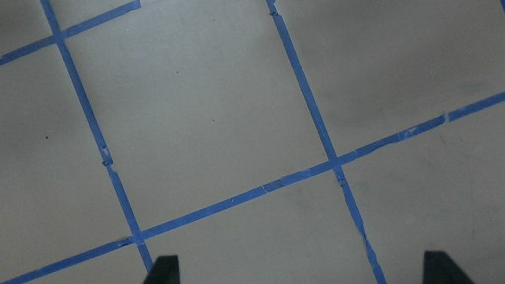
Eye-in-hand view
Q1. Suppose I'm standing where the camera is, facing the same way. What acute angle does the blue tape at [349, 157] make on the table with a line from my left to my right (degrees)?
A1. About 23 degrees

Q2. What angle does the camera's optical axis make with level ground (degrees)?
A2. About 83 degrees

